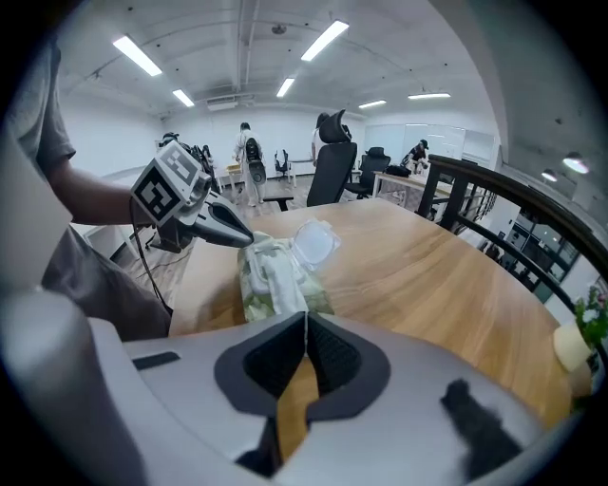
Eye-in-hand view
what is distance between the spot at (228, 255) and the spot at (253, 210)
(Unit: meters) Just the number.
2.670
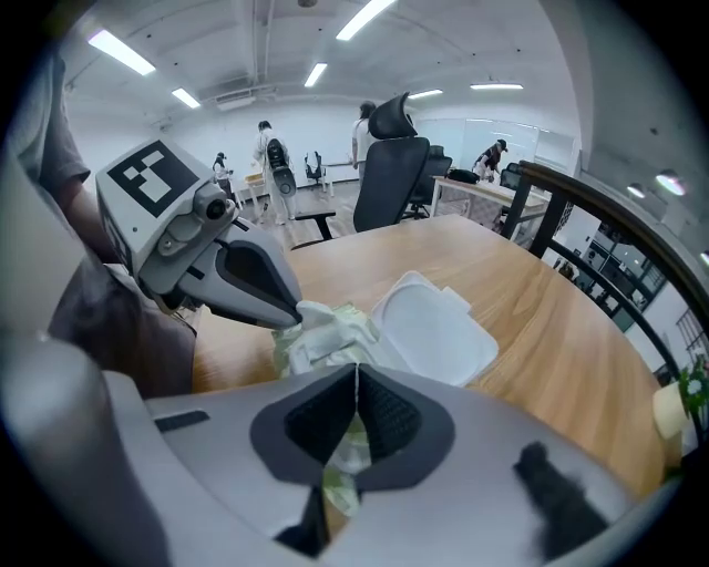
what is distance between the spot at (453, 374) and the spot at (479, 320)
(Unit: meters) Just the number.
0.167
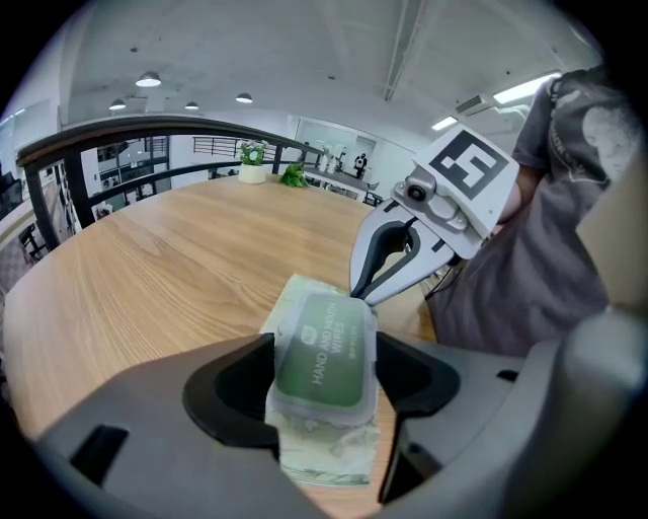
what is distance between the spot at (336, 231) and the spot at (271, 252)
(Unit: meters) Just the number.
0.211
